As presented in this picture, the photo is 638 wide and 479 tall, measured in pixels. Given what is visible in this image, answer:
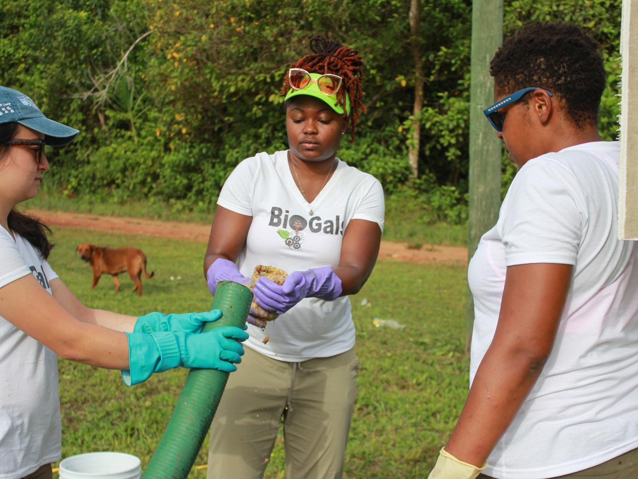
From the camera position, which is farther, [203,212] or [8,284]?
[203,212]

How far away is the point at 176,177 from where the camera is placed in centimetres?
1821

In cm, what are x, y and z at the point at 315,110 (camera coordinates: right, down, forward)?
(-2, -53, 294)

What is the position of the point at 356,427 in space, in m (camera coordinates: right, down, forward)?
(0.24, 1.22, 4.68)

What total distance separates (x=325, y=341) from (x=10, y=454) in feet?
4.04

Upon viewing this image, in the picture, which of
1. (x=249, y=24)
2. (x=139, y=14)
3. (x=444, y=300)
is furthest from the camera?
(x=139, y=14)

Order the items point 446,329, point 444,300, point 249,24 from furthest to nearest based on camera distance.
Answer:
point 249,24 > point 444,300 > point 446,329

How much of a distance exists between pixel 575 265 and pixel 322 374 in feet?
4.62

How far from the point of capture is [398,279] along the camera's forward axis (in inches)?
391

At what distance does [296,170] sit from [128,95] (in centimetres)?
1787

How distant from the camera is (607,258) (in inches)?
68.4

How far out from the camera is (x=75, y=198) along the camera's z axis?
770 inches

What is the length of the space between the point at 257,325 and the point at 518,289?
112 cm

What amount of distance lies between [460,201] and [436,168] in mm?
1313

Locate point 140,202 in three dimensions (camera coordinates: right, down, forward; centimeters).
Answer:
(-457, -94, 1851)

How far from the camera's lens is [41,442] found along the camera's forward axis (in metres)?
2.21

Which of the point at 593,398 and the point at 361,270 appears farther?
the point at 361,270

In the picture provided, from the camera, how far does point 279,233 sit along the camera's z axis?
2.86 m

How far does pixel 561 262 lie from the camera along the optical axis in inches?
65.8

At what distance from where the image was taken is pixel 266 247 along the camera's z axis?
2862 mm

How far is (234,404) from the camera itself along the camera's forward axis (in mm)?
2811

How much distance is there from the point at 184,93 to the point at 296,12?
3603mm

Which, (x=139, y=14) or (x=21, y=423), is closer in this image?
(x=21, y=423)
